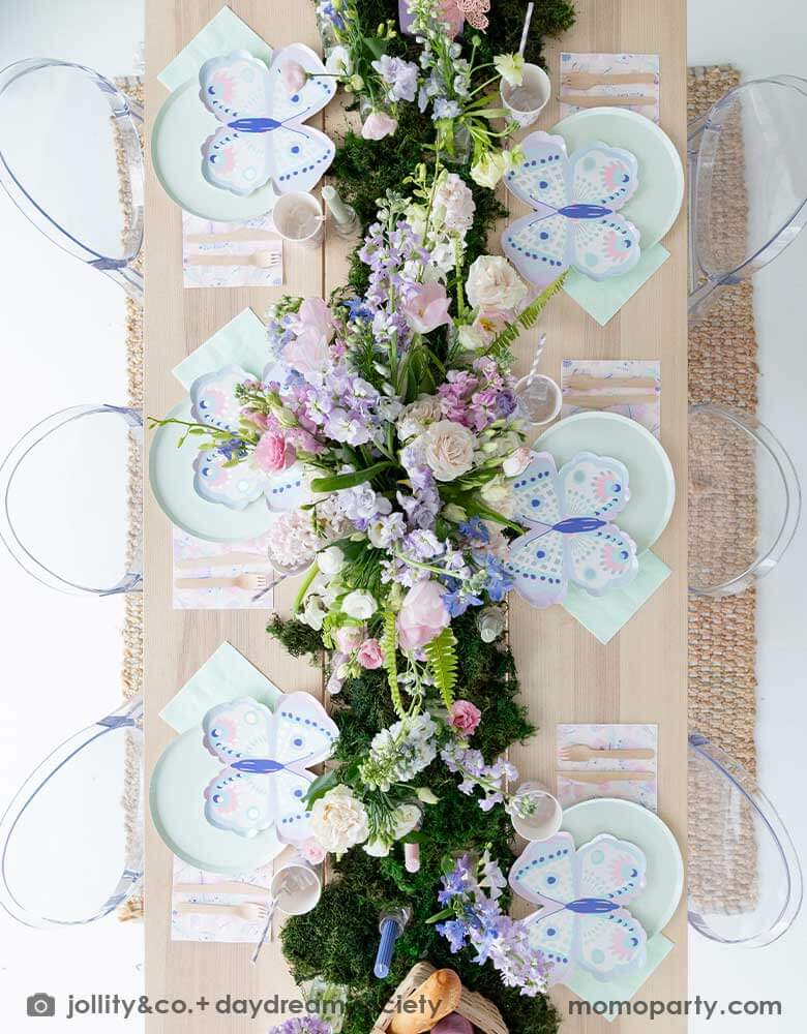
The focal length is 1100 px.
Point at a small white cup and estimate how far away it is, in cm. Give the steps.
Pixel: (527, 95)
Opposite edges: (514, 121), (541, 68)
Size in the image = √((541 - 514)² + (121 - 68)²) = 59 px
Real size ≈ 8.9 cm
Depth = focal length · real size / size in the image = 1100 · 8.9 / 59 = 165.9 cm
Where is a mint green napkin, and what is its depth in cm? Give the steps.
Pixel: (217, 689)
Opposite edges: (159, 716), (259, 671)
Size in the image = √((259 - 159)² + (716 - 671)²) = 110 px
Real size ≈ 17.0 cm
Depth = focal length · real size / size in the image = 1100 · 17.0 / 110 = 170.0 cm
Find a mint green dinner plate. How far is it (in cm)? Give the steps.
Pixel: (189, 813)
Opposite edges: (162, 754), (239, 873)
Size in the image = √((239 - 162)² + (873 - 754)²) = 142 px
Real size ≈ 22.1 cm
Depth = focal length · real size / size in the image = 1100 · 22.1 / 142 = 171.2 cm
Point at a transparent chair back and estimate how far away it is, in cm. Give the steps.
Pixel: (737, 853)
Opposite edges: (704, 737), (759, 946)
Size in the image = √((759 - 704)² + (946 - 737)²) = 216 px
Real size ≈ 36.8 cm
Depth = focal length · real size / size in the image = 1100 · 36.8 / 216 = 187.4 cm
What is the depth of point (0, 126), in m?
1.797
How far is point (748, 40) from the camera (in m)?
2.146
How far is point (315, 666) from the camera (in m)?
1.703
